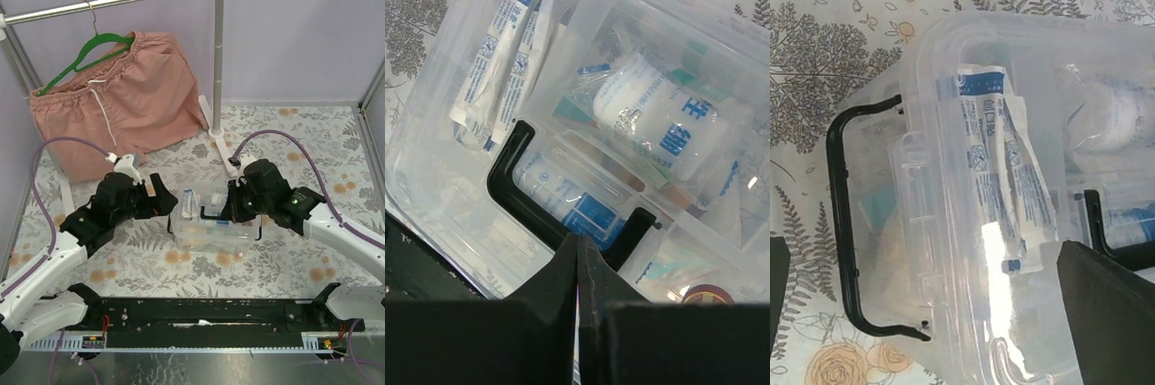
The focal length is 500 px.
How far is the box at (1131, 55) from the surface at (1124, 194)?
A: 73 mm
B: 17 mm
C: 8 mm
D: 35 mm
A

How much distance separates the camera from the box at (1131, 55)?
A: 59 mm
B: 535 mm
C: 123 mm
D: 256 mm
D

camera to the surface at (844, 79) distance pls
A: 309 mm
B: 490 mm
A

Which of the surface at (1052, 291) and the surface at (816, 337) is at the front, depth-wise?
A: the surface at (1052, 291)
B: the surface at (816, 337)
A

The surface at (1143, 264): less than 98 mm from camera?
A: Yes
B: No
B

